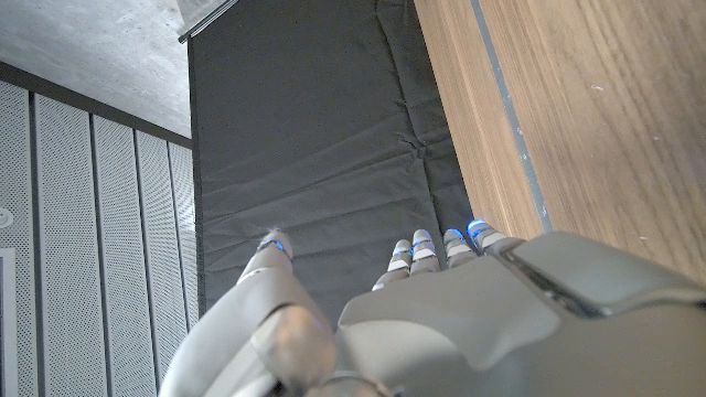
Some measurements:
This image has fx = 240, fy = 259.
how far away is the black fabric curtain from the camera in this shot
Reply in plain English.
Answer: 726 millimeters.
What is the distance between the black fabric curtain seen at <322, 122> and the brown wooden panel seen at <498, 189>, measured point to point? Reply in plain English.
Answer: 537 millimeters
